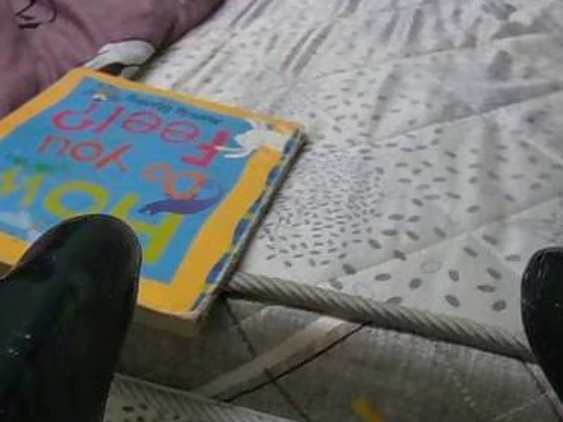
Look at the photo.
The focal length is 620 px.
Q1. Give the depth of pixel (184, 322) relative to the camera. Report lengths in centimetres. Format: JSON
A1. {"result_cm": 26.1}

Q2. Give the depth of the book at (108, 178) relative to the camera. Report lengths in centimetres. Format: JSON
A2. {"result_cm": 33.3}

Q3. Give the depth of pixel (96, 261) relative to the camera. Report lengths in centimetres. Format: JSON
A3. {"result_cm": 8.5}

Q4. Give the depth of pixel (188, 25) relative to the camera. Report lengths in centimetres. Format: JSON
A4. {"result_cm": 52.3}

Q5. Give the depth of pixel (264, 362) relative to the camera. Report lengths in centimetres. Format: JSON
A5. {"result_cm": 29.1}

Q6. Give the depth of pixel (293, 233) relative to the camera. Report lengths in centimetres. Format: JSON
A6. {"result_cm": 32.5}

